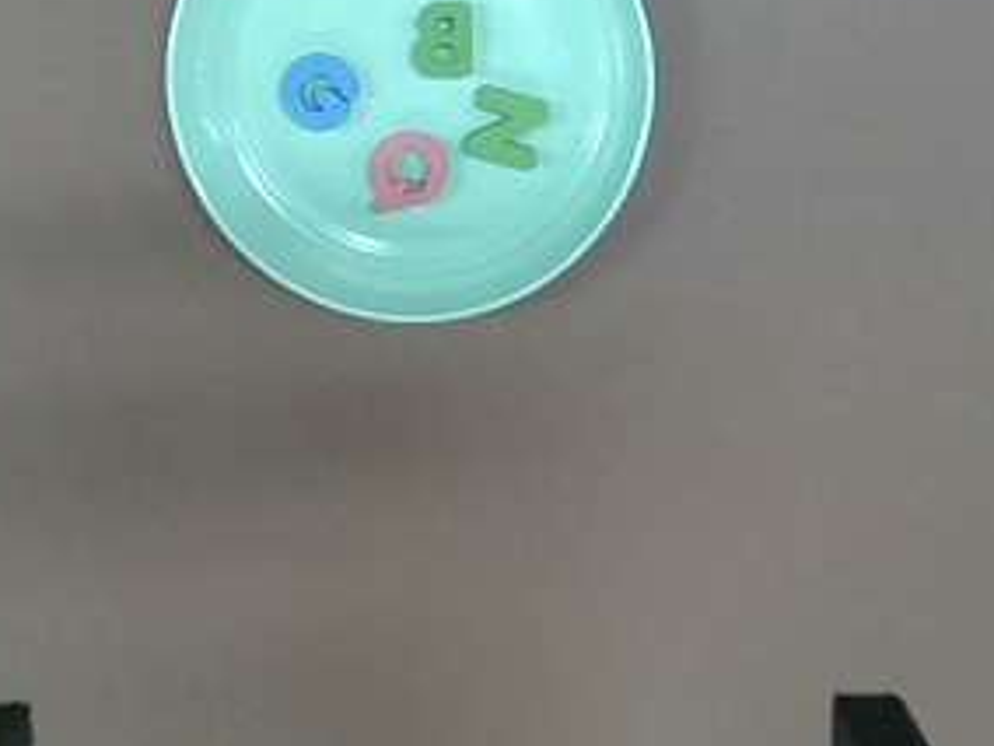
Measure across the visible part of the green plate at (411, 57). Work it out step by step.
Real size ~ 19.7 cm
Opposite edges: (169, 77), (652, 77)
Size in pixels = 652 - 169 = 483 px
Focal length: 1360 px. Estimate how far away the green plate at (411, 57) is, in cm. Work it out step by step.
Distance = focal length * real size / size in pixels = 1360 * 19.7 / 483 = 55.5 cm
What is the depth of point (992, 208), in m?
0.58
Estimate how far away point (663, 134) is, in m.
0.58
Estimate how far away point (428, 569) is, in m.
0.61
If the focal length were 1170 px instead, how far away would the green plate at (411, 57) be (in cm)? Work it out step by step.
Distance = focal length * real size / size in pixels = 1170 * 19.7 / 483 = 47.7 cm
